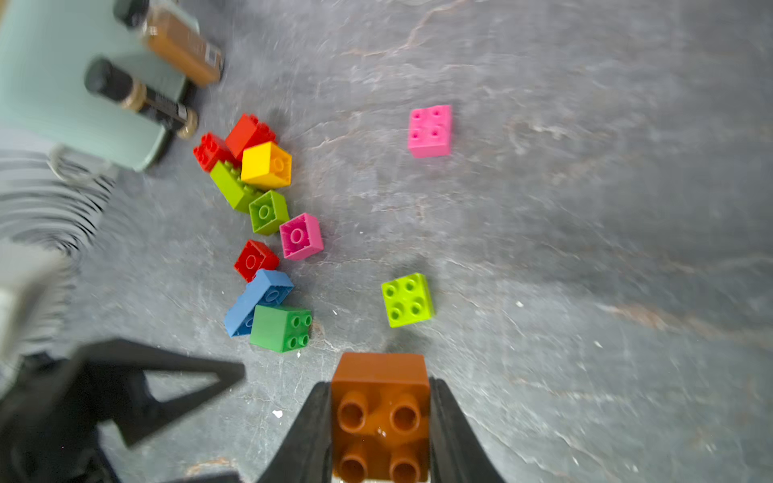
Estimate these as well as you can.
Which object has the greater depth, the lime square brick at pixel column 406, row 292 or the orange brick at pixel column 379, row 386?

the lime square brick

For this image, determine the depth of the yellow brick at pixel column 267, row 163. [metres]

0.270 metres

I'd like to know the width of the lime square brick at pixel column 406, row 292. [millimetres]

34 millimetres

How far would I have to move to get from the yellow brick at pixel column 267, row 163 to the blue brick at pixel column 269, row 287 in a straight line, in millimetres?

114 millimetres

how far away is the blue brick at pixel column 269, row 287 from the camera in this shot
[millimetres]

254 millimetres

